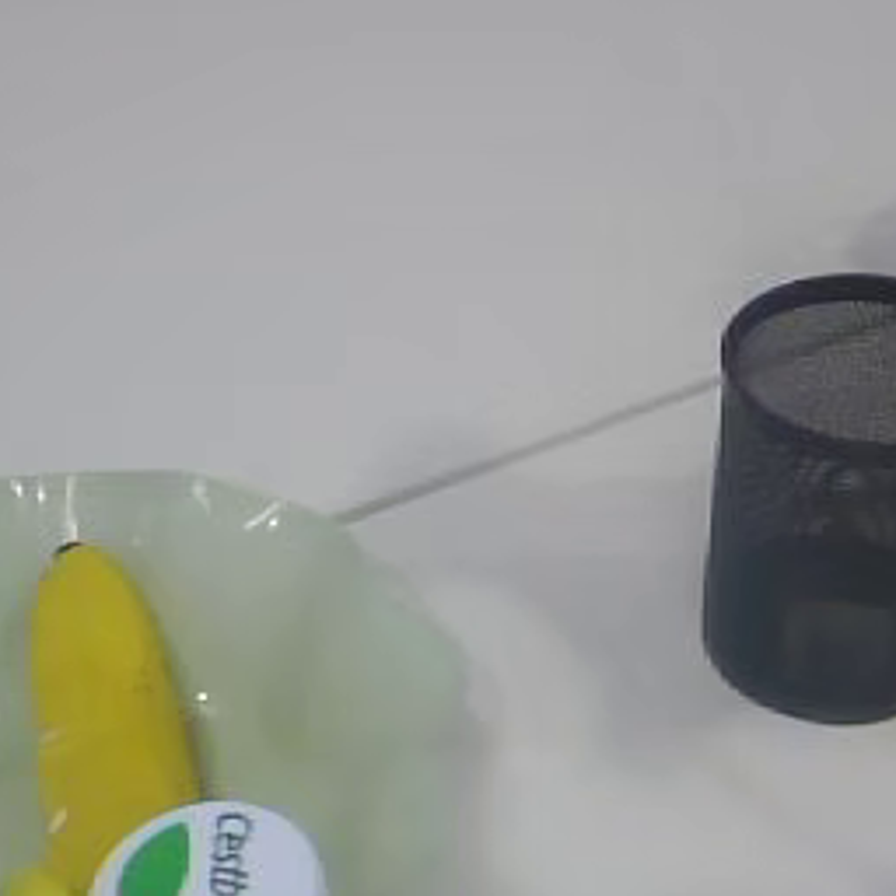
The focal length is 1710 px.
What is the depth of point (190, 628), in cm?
49.0
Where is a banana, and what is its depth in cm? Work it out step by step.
Position in the image: (106, 708)
Opposite edges: (40, 769), (197, 787)
Span in pixels = sqrt((197 - 40)**2 + (787 - 769)**2) = 158 px
True span ~ 3.9 cm
Depth = focal length * true span / span in pixels = 1710 * 3.9 / 158 = 42.2 cm
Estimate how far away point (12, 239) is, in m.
0.692
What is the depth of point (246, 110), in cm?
77.4
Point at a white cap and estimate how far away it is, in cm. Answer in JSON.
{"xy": [215, 883], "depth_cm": 23.5}
